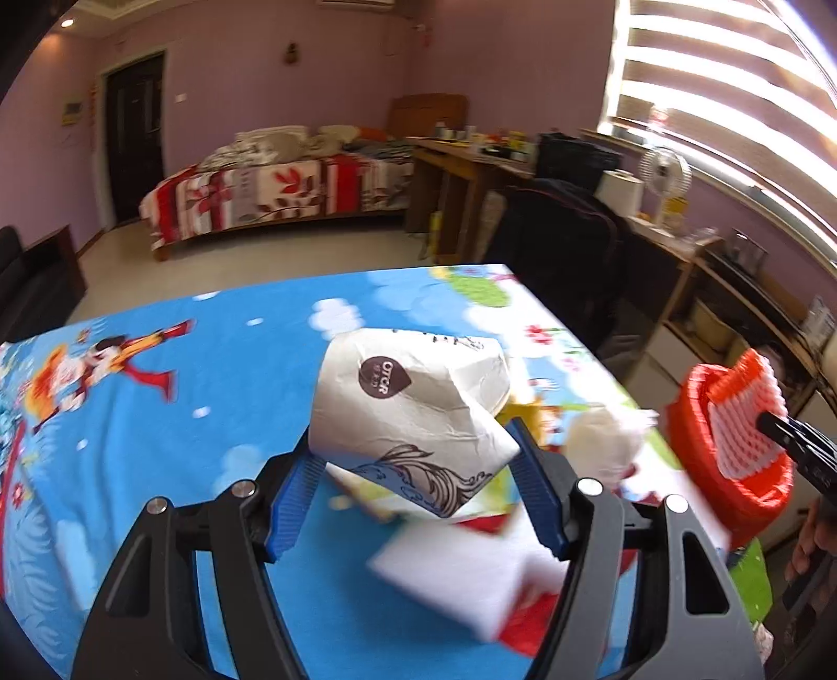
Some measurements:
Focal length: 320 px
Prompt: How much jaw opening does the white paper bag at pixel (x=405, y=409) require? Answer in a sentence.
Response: The white paper bag at pixel (x=405, y=409) is roughly 5.8 centimeters across.

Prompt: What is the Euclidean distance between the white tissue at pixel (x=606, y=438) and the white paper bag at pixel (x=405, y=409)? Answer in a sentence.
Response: The Euclidean distance from the white tissue at pixel (x=606, y=438) to the white paper bag at pixel (x=405, y=409) measures 21.4 centimeters.

